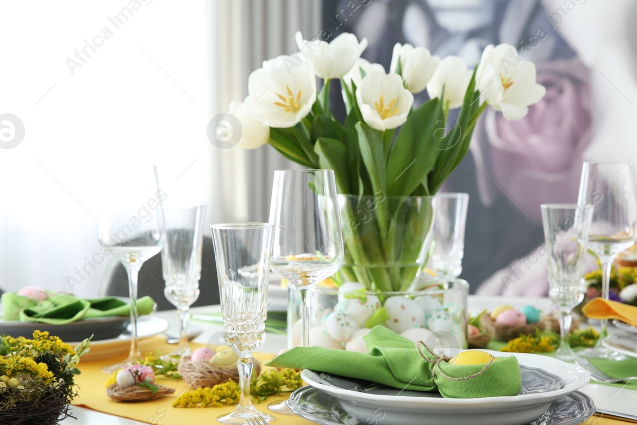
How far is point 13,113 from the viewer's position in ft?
9.66

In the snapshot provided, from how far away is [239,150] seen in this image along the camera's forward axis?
12.4 feet

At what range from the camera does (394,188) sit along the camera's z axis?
1.28 m

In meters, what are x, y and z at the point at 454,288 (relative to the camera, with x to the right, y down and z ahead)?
(0.22, 0.12, 1.17)

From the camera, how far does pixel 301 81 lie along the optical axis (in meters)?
1.21

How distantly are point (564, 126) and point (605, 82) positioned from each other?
25 cm

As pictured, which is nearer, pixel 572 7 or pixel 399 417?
pixel 399 417

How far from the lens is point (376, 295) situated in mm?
1132

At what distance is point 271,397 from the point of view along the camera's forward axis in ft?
3.53

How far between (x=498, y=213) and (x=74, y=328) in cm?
254

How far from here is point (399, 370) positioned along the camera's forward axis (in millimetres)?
862

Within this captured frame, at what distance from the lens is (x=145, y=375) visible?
1.06 meters

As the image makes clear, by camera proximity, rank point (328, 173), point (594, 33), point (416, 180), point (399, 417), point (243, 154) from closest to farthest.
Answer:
point (399, 417), point (328, 173), point (416, 180), point (594, 33), point (243, 154)

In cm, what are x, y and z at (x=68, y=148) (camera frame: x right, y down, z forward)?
(-105, -27, 309)

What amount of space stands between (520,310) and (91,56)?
2.36m

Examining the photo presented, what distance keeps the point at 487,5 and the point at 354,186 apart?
8.28 ft

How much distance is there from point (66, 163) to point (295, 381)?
7.45 ft

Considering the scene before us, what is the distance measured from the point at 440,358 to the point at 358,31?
3431 mm

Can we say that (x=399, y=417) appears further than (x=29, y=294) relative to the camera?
No

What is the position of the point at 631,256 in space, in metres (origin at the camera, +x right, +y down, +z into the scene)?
(0.78, 0.11, 1.79)

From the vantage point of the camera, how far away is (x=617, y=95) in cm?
313

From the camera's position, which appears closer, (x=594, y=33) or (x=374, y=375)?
(x=374, y=375)

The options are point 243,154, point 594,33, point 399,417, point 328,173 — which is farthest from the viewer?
point 243,154
